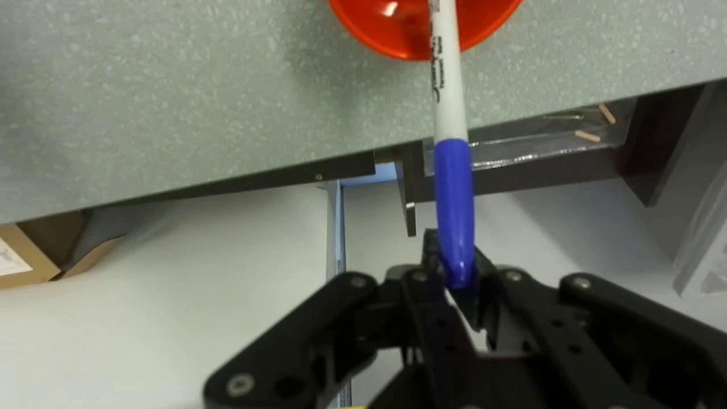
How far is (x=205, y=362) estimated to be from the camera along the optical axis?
599 millimetres

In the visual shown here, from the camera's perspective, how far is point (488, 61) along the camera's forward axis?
0.282 metres

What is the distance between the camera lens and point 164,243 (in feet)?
2.520

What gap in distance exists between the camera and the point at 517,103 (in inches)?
11.98

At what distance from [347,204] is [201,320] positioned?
438 mm

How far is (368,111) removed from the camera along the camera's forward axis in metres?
0.305

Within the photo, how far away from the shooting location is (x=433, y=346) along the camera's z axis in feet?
0.292

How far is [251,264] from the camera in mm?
732

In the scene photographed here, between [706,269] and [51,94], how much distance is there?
0.875m

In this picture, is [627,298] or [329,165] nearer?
[627,298]

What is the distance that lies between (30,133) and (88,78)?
0.072 m

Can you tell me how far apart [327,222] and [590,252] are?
522 mm

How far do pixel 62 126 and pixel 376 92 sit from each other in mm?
228

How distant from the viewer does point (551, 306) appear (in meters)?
0.104

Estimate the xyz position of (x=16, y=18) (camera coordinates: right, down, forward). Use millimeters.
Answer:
(-207, -111, 248)

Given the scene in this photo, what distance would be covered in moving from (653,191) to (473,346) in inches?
16.97

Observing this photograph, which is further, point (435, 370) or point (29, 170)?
point (29, 170)

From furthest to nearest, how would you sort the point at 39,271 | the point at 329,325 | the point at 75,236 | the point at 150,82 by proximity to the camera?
1. the point at 75,236
2. the point at 39,271
3. the point at 150,82
4. the point at 329,325

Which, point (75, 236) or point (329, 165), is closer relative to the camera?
point (329, 165)

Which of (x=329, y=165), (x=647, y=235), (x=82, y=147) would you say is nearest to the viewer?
(x=82, y=147)

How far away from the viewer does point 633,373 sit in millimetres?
106

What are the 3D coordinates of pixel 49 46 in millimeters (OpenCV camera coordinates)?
(-197, -100, 261)

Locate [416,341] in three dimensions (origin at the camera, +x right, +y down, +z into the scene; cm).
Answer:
(1.1, 3.0, 9.3)
